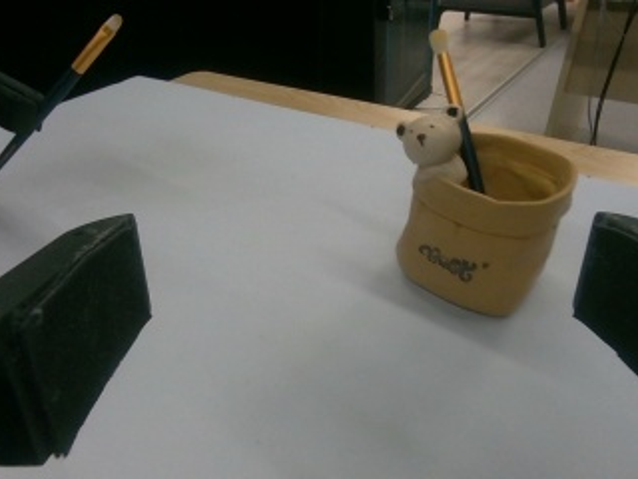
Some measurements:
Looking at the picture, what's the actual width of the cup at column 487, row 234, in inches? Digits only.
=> 2.9
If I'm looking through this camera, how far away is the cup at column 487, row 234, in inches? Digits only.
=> 8.2
